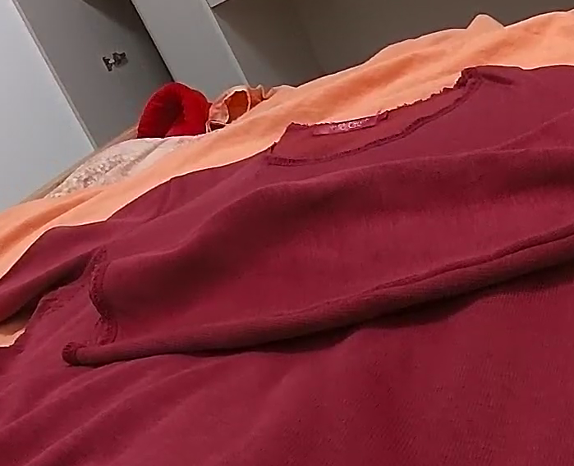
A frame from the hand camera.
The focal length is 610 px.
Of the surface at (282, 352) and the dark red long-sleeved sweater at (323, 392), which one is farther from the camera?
The surface at (282, 352)
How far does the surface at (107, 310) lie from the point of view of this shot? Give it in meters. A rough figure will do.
0.32 m
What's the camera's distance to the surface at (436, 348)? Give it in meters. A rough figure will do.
0.18 m
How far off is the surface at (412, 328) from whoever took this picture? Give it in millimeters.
199 mm
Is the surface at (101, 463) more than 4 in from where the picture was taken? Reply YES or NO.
YES
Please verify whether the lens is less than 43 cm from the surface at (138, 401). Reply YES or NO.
YES
